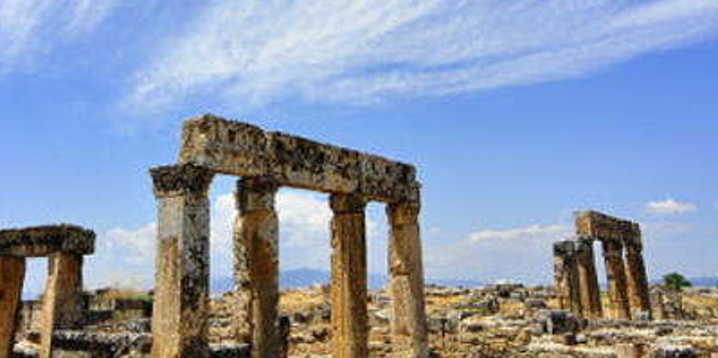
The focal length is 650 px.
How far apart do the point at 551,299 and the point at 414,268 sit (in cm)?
1872

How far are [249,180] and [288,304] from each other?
79.5 feet

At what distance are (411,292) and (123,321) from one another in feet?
25.6

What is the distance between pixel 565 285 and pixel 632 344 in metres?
10.6

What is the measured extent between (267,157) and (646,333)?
37.7 feet

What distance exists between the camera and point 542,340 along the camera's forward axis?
564 inches

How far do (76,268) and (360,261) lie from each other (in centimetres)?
496

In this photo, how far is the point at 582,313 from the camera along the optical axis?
22388 millimetres

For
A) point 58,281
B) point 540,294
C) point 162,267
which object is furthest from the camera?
point 540,294

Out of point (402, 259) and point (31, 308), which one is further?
point (31, 308)

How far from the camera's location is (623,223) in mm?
24613

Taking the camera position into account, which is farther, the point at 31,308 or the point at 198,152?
the point at 31,308

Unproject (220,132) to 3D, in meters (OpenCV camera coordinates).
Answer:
(-1.99, -0.66, 9.09)

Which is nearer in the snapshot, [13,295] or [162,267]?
[162,267]

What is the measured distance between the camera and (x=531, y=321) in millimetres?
19325

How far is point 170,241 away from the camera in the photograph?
28.4ft

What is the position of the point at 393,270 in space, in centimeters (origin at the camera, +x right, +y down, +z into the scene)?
(62, 181, 1287)

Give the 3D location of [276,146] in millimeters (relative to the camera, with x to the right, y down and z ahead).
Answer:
(-1322, -496, 10068)

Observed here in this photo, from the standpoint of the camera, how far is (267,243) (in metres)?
9.90

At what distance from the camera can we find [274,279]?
9.94m

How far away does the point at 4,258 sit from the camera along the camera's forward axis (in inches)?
442

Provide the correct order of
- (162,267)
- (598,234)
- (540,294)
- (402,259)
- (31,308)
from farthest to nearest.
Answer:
(540,294) > (598,234) > (31,308) > (402,259) > (162,267)

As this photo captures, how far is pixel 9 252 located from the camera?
36.4ft
